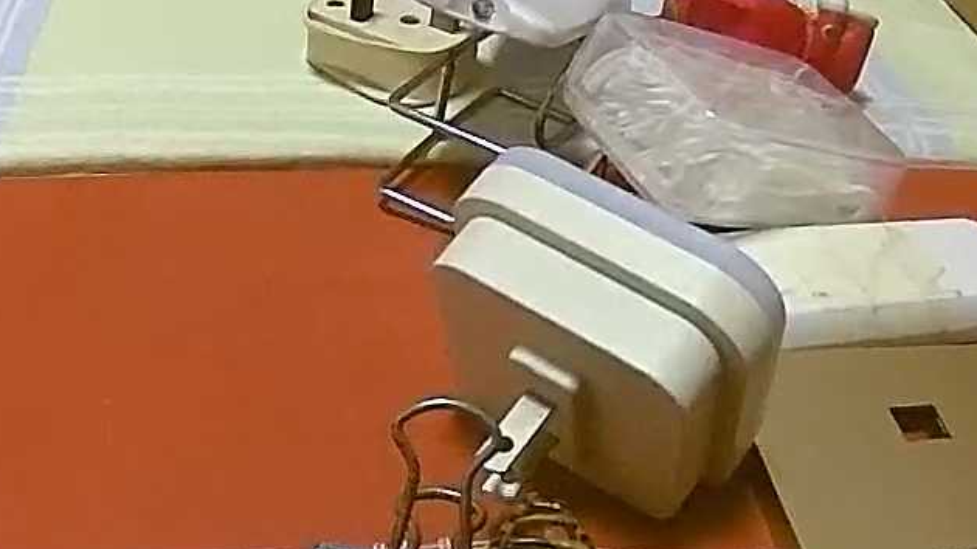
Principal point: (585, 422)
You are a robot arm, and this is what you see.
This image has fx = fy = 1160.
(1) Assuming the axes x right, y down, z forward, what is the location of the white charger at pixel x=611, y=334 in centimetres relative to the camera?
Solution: (1.1, -0.5, 19.3)
